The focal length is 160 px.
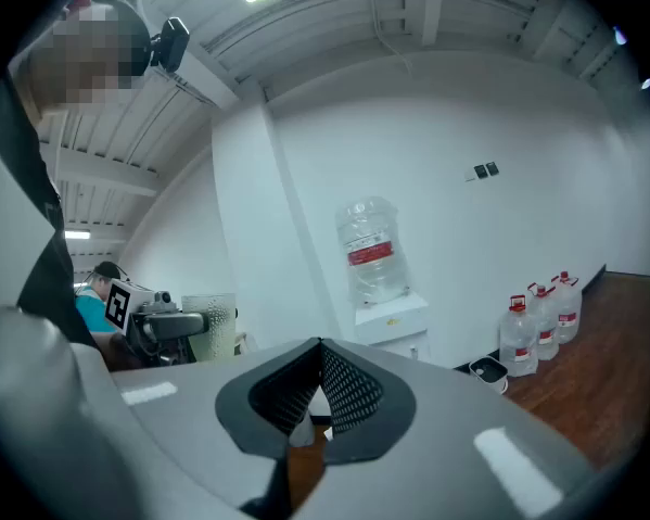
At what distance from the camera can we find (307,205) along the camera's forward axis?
3.898 ft

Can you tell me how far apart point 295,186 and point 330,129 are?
21.98 inches

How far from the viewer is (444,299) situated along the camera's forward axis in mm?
985

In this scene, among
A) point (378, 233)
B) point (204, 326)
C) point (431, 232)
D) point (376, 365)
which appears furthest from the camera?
point (431, 232)

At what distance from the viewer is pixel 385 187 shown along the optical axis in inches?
41.67

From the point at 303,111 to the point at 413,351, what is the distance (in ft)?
6.297

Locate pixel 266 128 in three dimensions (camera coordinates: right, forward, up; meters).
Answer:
(-0.444, 1.011, 0.996)

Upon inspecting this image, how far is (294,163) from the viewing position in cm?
120.5

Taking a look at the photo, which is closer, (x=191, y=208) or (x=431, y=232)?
(x=431, y=232)

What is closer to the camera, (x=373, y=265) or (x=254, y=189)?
(x=373, y=265)

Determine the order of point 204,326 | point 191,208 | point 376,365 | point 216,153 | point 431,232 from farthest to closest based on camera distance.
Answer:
point 191,208 > point 216,153 > point 431,232 > point 204,326 > point 376,365

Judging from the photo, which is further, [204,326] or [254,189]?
[254,189]

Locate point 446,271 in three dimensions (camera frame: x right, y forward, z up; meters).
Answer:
(0.836, 0.978, -0.082)

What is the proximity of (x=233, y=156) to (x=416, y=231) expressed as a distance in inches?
58.18

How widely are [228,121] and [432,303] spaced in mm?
2290

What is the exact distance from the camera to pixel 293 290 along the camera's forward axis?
0.969 m

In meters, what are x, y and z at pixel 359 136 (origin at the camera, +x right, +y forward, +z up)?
(0.267, 1.078, 0.955)

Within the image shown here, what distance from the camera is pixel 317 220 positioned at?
1.173 m

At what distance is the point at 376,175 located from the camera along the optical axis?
1.069 m

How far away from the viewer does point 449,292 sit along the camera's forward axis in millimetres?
974

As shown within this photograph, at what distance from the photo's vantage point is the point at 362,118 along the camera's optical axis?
106.0 centimetres

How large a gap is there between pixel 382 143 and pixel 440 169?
1.523 feet

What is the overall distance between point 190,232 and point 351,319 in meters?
1.964
